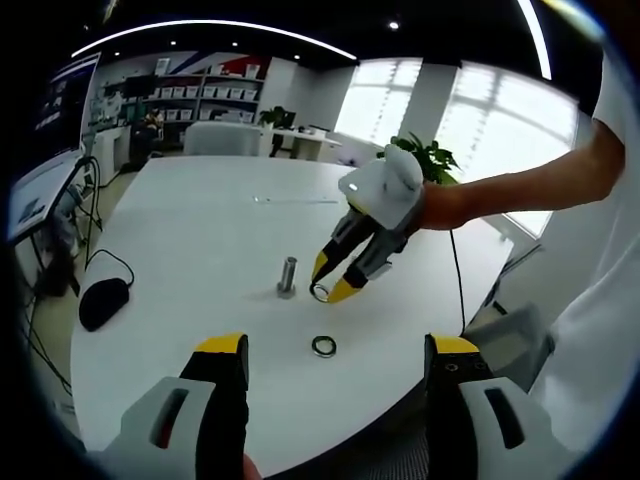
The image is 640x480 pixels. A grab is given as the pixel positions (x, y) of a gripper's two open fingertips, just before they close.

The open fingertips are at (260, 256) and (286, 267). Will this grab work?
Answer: No

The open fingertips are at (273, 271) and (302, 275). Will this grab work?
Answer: Yes

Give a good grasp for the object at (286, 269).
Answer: [[274, 269], [303, 281]]

